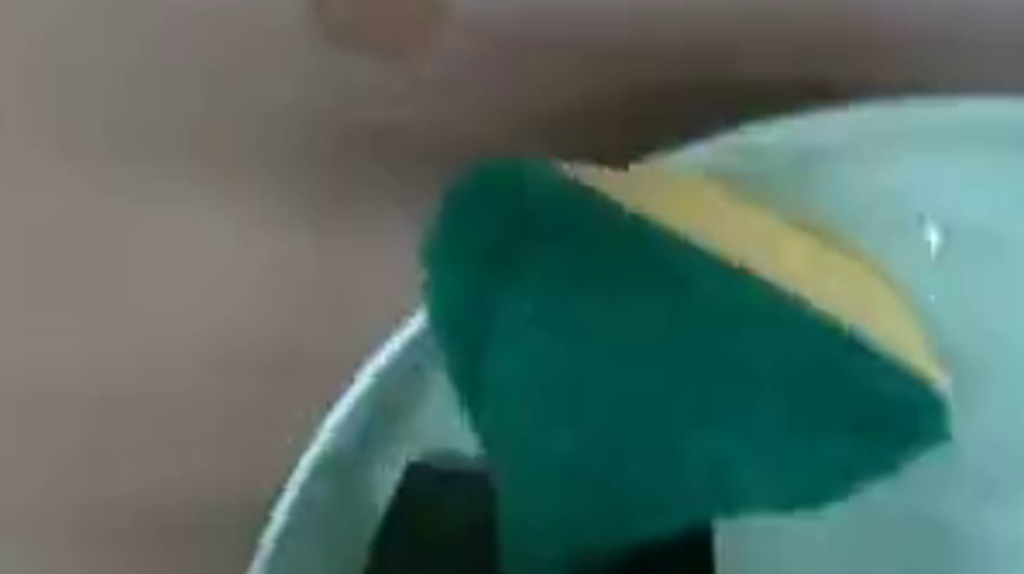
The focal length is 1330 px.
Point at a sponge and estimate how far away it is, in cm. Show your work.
Pixel: (671, 359)
Edge pixels: (629, 172), (736, 513)
Size in pixels = √((736 − 629)² + (513 − 172)²) = 357 px
True size ≈ 3.5 cm
Depth = focal length × true size / size in pixels = 1330 × 3.5 / 357 = 13.0 cm
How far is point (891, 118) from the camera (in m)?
0.15
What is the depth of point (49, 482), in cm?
18.7
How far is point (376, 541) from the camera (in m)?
0.12
